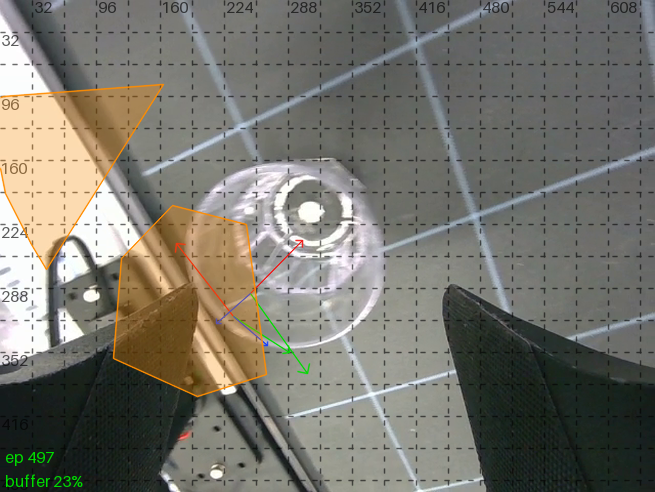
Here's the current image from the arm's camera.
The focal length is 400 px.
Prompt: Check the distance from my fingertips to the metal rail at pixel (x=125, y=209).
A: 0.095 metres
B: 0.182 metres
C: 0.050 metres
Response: B

